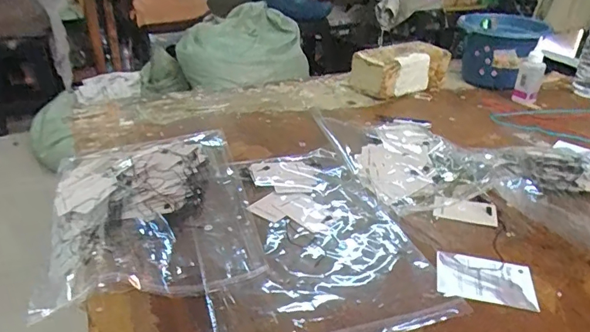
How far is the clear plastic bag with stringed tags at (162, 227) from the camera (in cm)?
60.6
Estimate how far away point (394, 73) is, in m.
0.957
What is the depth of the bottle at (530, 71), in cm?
94.3
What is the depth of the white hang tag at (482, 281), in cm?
51.5
